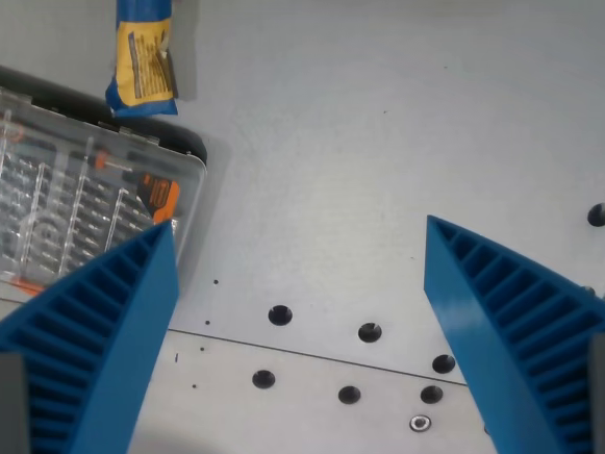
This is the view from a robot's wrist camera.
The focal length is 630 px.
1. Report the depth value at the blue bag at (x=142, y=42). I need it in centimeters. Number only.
36.0
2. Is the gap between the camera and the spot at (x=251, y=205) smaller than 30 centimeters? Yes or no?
no
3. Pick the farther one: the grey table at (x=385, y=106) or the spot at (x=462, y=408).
spot at (x=462, y=408)
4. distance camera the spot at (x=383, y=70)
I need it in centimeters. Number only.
40.0
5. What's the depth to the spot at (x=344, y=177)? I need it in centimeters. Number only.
43.0
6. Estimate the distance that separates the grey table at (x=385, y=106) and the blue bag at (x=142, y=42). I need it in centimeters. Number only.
15.6
